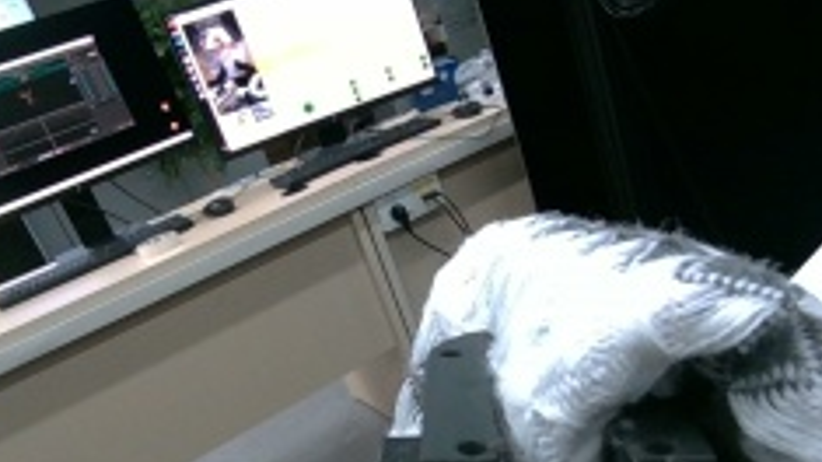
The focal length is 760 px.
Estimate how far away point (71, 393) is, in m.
1.465
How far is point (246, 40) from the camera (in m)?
1.839
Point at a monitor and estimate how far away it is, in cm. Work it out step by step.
Position in the image: (299, 50)
Opposite edges: (193, 86), (415, 12)
Apparent size = √((415 − 193)² + (86 − 12)²) = 234 px
Real size ≈ 59.2 cm
Depth = focal length × real size ÷ apparent size = 760 × 59.2 ÷ 234 = 192.3 cm
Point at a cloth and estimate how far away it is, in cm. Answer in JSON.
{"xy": [582, 344], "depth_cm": 8.3}
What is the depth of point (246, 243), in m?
1.557
